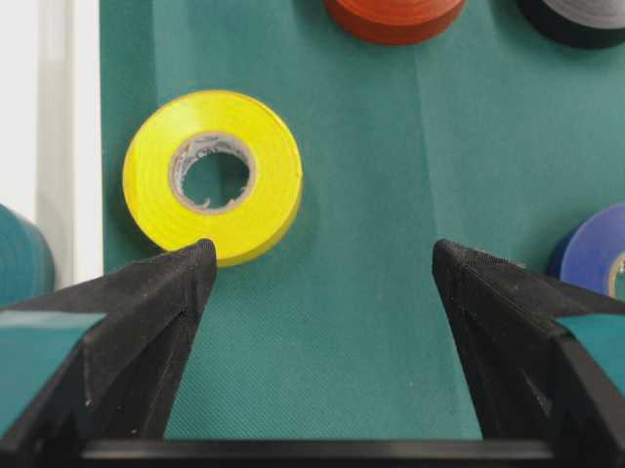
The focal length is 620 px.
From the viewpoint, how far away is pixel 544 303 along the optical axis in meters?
0.11

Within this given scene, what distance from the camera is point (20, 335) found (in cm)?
9.5

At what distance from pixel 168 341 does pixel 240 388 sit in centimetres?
11.8

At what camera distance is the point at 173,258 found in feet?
0.47

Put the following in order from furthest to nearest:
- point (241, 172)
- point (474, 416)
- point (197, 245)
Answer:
point (241, 172) → point (474, 416) → point (197, 245)

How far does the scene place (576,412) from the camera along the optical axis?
0.09 m

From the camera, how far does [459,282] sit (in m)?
0.14

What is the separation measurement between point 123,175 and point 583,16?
0.692ft

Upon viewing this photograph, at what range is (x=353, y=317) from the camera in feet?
0.85

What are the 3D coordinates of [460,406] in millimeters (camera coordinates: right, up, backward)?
(63, -71, -249)

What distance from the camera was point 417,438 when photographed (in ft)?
0.81

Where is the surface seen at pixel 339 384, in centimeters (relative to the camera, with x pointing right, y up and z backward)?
(1.5, -6.3, -25.1)

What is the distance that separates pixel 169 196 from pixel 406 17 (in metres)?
0.13

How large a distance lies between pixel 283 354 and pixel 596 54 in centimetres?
19.9

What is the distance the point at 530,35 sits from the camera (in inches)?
11.42

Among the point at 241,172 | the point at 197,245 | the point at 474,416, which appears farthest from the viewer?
the point at 241,172

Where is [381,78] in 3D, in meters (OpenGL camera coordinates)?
(0.036, 0.069, -0.285)

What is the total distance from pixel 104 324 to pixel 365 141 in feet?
0.64

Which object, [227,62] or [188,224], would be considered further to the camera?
[227,62]

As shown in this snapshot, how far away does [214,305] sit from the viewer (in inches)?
10.22

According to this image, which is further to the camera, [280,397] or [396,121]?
[396,121]

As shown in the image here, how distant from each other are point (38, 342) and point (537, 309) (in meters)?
0.08

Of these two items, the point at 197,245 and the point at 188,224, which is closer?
the point at 197,245
